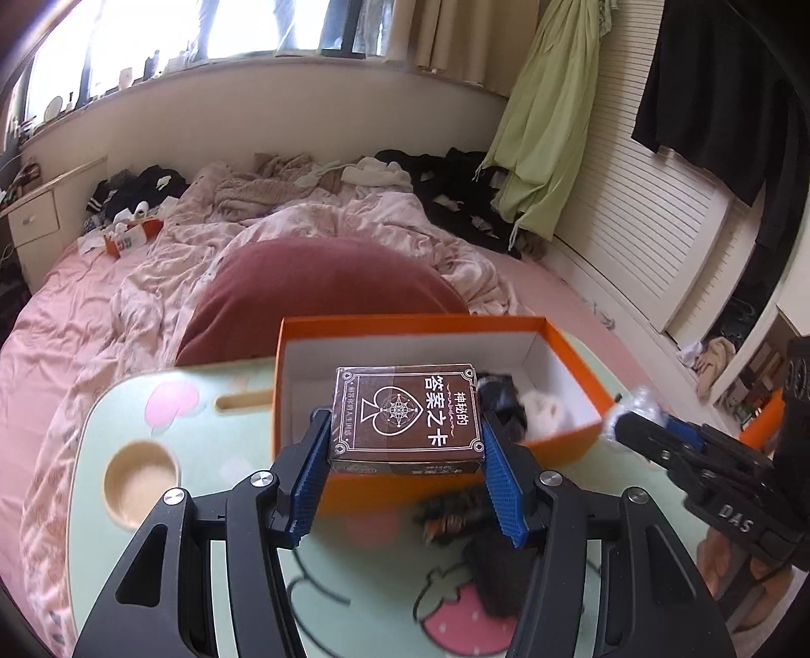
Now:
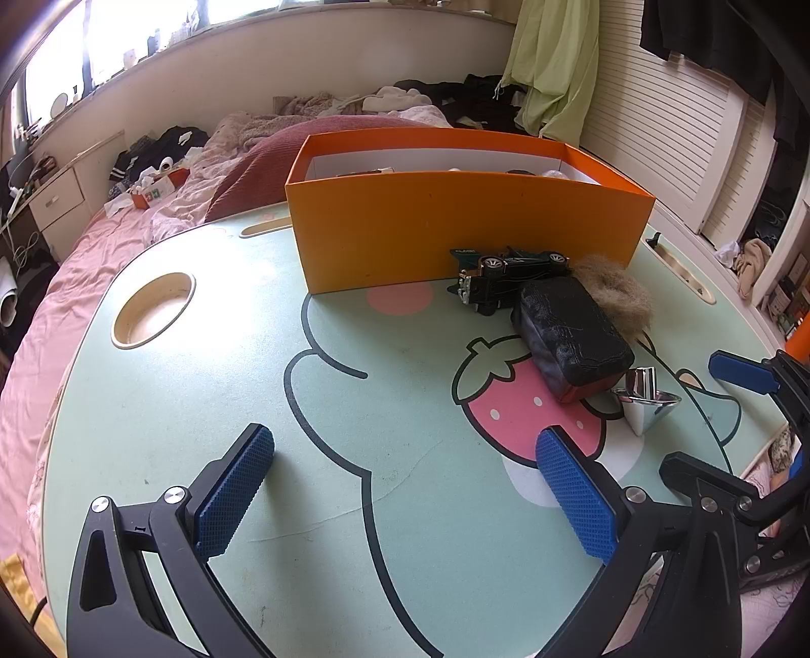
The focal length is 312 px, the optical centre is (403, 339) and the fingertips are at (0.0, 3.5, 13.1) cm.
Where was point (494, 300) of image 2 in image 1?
[451, 538]
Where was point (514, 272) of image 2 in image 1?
[470, 525]
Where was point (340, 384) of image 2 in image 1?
[329, 609]
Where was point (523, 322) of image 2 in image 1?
[471, 564]
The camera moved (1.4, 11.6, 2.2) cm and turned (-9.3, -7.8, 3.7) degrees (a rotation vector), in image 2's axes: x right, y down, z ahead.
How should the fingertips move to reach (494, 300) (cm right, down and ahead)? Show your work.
Match in image 1: (451, 538)
Lens distortion: too large to triangulate
Estimated depth ≈ 15.7 cm
Right of the camera ≈ 4.8 cm
Down from the camera ≈ -2.0 cm
Offset = (right, down, depth) - fingertips = (4.8, -2.0, 15.7) - (0.0, 3.5, 13.1) = (4.8, -5.5, 2.6) cm
Would closing now pinch that exact spot? no
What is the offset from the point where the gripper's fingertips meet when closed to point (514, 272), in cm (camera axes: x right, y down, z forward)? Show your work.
Match in image 1: (470, 525)
Lens distortion: too large to triangulate
Estimated depth ≈ 14.7 cm
Right of the camera ≈ 5.6 cm
Down from the camera ≈ -3.4 cm
Offset = (right, down, depth) - fingertips = (5.6, -3.4, 14.7) - (0.0, 3.5, 13.1) = (5.6, -6.9, 1.6) cm
Would closing now pinch that exact spot? no
